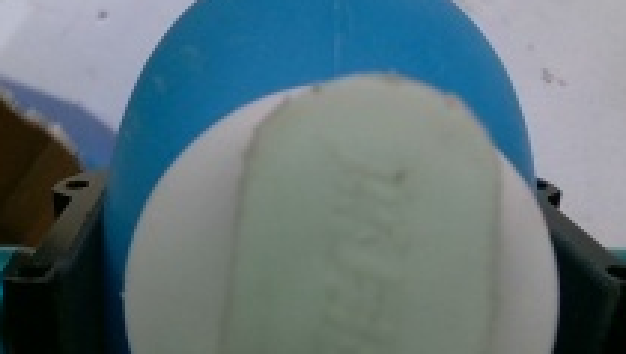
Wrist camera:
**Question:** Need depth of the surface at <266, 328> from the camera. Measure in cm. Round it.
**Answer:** 6

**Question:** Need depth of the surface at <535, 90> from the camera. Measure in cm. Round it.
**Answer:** 42

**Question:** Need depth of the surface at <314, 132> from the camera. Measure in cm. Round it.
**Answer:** 6

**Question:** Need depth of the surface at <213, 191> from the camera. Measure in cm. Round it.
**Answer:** 6

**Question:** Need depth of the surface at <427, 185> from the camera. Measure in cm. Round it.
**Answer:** 6

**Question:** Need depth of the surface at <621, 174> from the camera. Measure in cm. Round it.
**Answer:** 42

